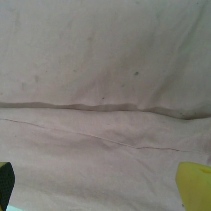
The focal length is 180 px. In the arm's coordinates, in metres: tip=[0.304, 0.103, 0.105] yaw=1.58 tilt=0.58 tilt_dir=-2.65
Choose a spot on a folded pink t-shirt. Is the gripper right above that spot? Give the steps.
Folded pink t-shirt: pixel (94, 133)
Spot straight below the gripper: (120, 143)
Gap right in the picture ≈ -0.029 m
Gap up in the picture ≈ 0.009 m
Picture right, in the arm's axes = (cos(yaw), sin(yaw)) = (cos(1.58), sin(1.58)) = (-0.009, 1.000)
Picture up, in the arm's axes = (-sin(yaw), cos(yaw)) = (-1.000, -0.009)
Move = gap right · picture right + gap up · picture up = -0.029 · (-0.009, 1.000) + 0.009 · (-1.000, -0.009) = (-0.009, -0.029) m
Target = tip + move = (0.304, 0.103) + (-0.009, -0.029) = (0.295, 0.074) m
Distance to move = √((-0.009)² + (-0.029)²) = 0.030 m
Lined up (within 0.02 m)? 0.030 ≥ 0.02, so no
